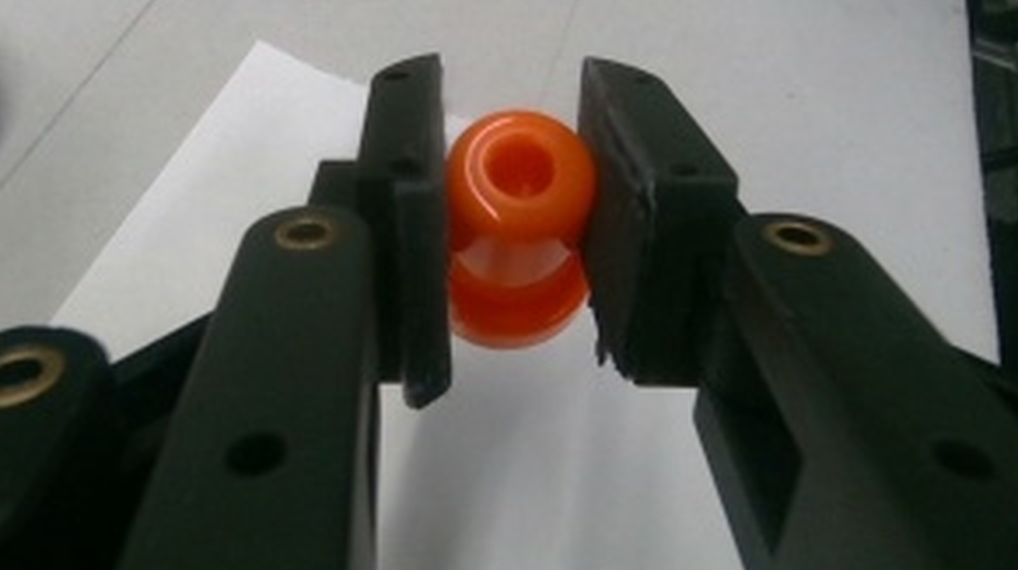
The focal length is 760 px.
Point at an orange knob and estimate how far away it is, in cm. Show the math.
Position in the image: (522, 180)
Endpoints: (521, 113), (521, 344)
Apparent span = 344 - 113 = 231 px
Actual span ≈ 3.1 cm
Depth = focal length × actual span / apparent span = 760 × 3.1 / 231 = 10.2 cm
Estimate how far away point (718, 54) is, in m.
0.19
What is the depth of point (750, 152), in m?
0.18
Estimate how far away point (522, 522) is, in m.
0.13
